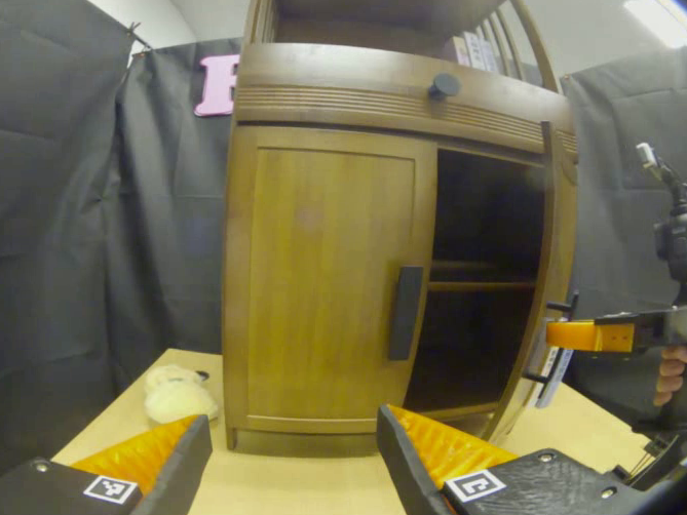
Prompt: Along the viewing direction, how far away is point [326, 212]? No need to be exact.
Response: I'd say 342 millimetres.

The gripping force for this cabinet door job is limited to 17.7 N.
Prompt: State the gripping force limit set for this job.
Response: 17.7 N

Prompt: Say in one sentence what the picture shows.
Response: The picture shows a wooden cabinet with one door open, seen from behind a gripper with orange pads, in front of dark curtains.

Prompt: Depth ordering question: the shelf at [484, 285] in front of point [119, 277] relative to the camera? Reply YES or NO.
Response: YES

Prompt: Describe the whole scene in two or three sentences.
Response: A brown wooden cabinet stands on a light tabletop, with its left door closed and its right door open onto a dark interior. Dark curtains hang behind it, with a pink letter-shaped piece at the upper left and a cream plush-looking object at the lower left. Gripper fingers with orange pads reach in from the bottom, and another orange-tipped gripper is near the open door on the right.

Prompt: I'd like to know which is nearer the camera: point [325, 56] or point [237, 356].
Response: Looks like point [325, 56].

